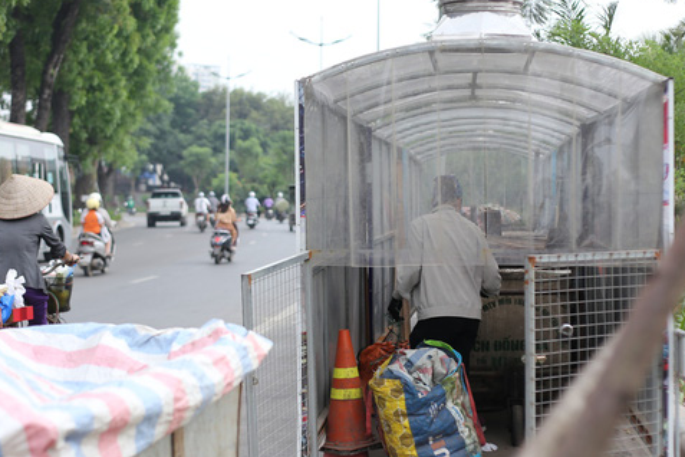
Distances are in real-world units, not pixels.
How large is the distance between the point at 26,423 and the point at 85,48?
29535 mm

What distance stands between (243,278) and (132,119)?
3437 cm

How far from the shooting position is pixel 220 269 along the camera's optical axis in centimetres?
2121

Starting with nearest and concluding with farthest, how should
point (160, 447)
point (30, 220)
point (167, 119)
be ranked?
point (160, 447) → point (30, 220) → point (167, 119)

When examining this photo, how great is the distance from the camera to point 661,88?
5477mm

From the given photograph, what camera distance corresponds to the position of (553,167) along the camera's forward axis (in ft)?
22.4

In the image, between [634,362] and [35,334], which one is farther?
[35,334]

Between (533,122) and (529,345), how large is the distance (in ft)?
7.06

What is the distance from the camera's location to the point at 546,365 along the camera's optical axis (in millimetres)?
5931

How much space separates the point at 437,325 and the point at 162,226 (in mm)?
43410

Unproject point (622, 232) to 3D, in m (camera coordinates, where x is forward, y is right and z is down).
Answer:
(5.83, 1.65, 0.02)

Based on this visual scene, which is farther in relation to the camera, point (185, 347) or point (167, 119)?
point (167, 119)

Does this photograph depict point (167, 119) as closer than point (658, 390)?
No

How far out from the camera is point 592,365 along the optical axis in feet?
4.09

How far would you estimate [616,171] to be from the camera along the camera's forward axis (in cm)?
584

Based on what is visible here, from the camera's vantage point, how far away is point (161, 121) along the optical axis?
78746 millimetres

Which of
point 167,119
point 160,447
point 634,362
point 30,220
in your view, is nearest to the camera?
point 634,362

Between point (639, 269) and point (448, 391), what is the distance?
1.32 meters

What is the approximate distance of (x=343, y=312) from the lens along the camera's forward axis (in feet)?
23.5

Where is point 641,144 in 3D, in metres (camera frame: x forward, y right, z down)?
(5.72, 1.73, -0.49)

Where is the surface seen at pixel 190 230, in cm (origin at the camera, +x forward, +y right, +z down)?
(4262, -643, 9)

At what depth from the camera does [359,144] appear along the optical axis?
20.8 feet

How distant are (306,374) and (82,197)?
37.4 meters
